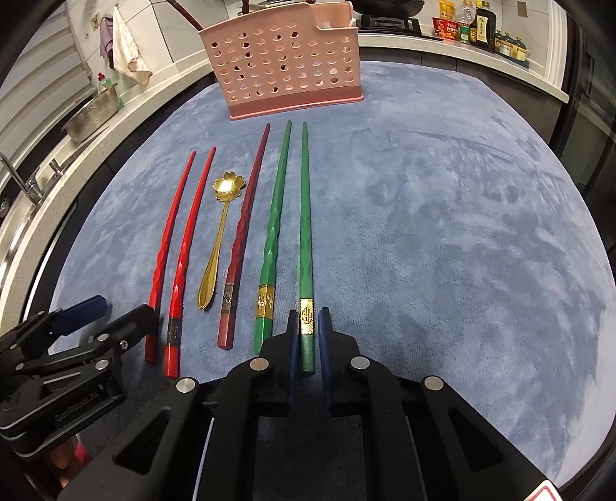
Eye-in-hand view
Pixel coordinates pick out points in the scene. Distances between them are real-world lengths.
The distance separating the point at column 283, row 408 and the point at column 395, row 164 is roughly 18.9 cm.
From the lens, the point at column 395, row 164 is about 18.0 cm away.
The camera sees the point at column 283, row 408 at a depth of 6.1 cm.
